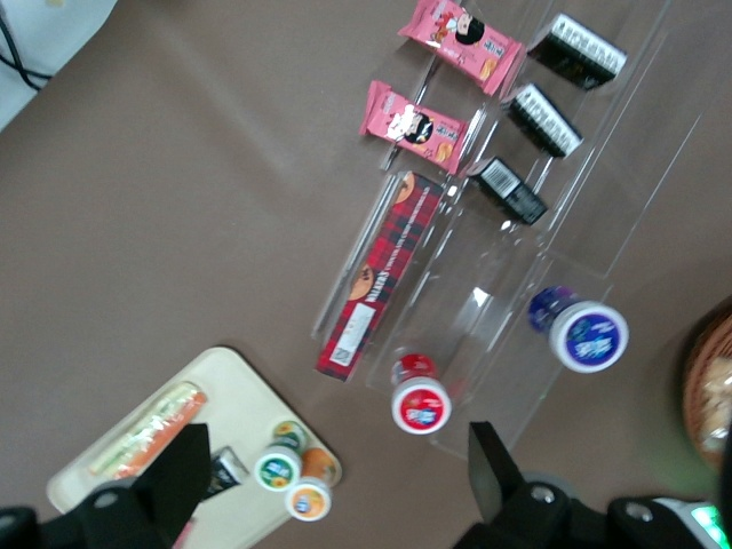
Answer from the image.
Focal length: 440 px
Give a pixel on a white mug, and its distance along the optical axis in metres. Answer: No white mug in view.
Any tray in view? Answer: Yes.
